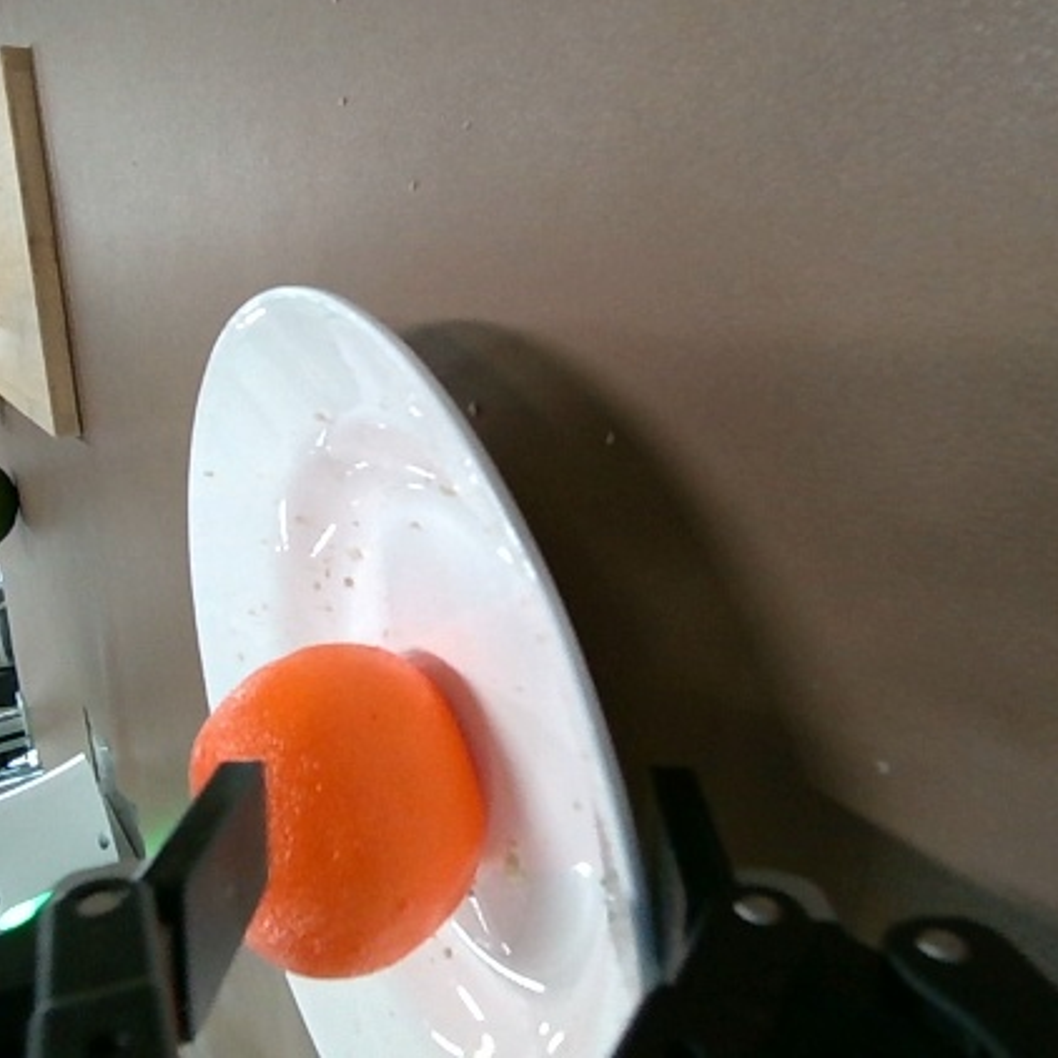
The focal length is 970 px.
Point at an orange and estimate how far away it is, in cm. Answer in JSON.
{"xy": [374, 801], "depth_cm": 19.8}
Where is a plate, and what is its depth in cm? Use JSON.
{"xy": [352, 517], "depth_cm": 26.3}
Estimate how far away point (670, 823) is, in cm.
13.5
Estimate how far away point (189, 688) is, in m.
0.497
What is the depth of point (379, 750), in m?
0.203
